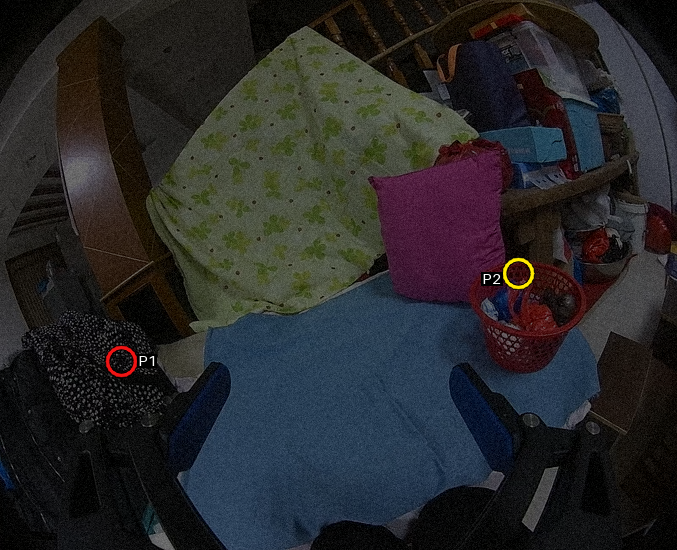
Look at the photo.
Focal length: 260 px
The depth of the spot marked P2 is 18.9 inches.
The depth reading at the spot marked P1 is 26.6 inches.
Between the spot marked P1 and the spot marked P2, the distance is 49.0 inches.
